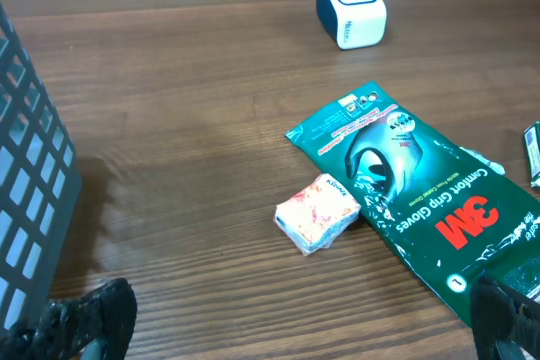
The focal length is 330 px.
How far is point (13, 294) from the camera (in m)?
0.218
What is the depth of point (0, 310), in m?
0.204
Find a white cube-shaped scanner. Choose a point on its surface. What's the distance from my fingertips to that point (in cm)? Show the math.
Where the fingertips would meet: at (300, 295), depth ≈ 9.5 cm
White cube-shaped scanner: at (353, 19), depth ≈ 50.4 cm
Ahead = object depth − fingertip depth = 50.4 − 9.5 = 40.9 cm
Right of the fingertips ≈ 7.8 cm
Down from the fingertips ≈ -28.5 cm
Total distance = √(ahead² + right² + down²) = √(40.9² + 7.8² + (-28.5)²) = 50.5 cm
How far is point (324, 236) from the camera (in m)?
0.305
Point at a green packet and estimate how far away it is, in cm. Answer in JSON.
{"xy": [457, 220], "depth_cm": 30.2}
